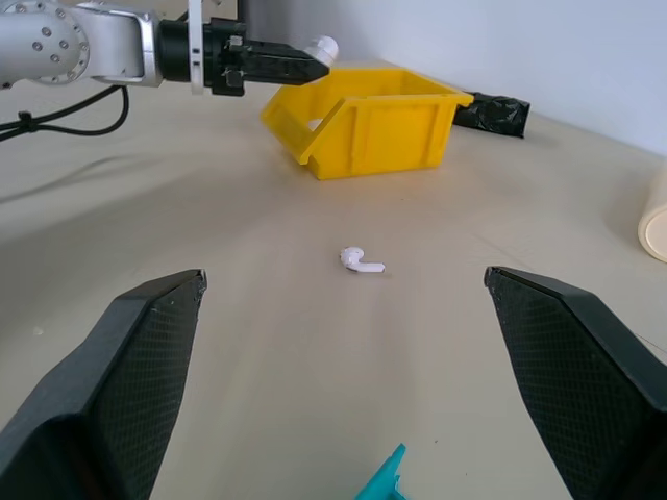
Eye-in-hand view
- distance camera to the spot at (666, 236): 328 mm
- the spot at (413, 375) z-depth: 213 mm
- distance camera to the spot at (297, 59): 325 mm
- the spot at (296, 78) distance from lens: 335 mm
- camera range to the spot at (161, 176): 381 mm
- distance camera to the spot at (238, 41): 307 mm
